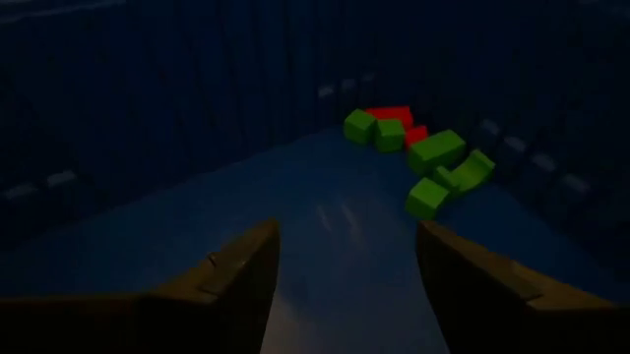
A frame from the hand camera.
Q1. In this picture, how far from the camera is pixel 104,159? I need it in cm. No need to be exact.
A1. The camera is 30 centimeters from pixel 104,159.

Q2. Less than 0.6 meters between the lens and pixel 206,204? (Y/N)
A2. Y

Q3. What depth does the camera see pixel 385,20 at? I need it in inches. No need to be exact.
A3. Maybe 14 inches.

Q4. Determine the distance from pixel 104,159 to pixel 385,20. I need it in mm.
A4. Just about 332 millimeters.

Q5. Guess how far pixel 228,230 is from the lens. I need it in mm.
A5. Depth: 326 millimeters.

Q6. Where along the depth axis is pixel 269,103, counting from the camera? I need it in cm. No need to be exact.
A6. It's about 36 centimeters away.

